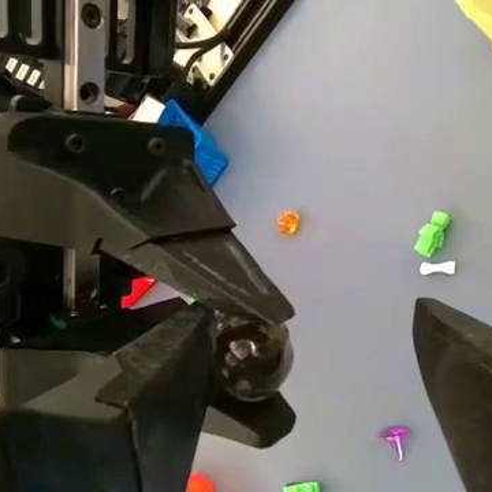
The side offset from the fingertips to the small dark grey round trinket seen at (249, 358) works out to 0.6 inches left.
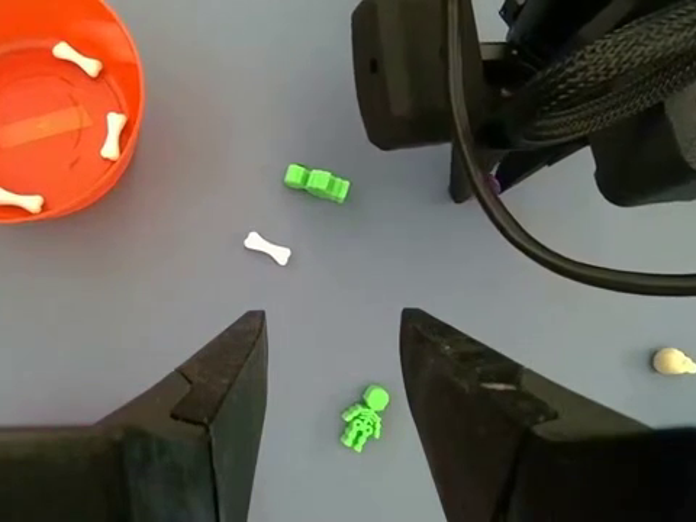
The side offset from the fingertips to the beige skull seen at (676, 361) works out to 8.6 inches right.
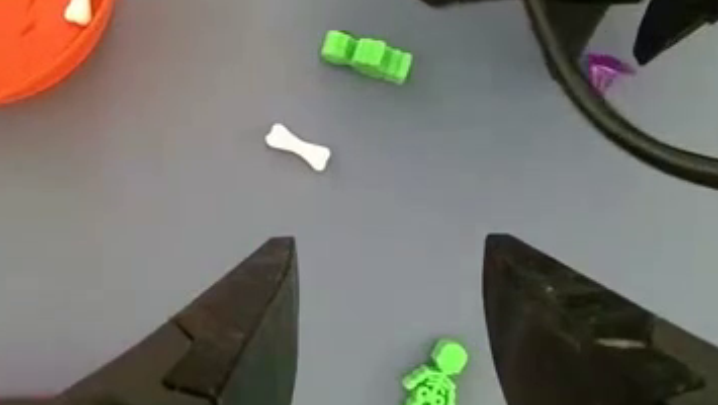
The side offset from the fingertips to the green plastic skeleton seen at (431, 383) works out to 1.1 inches right.
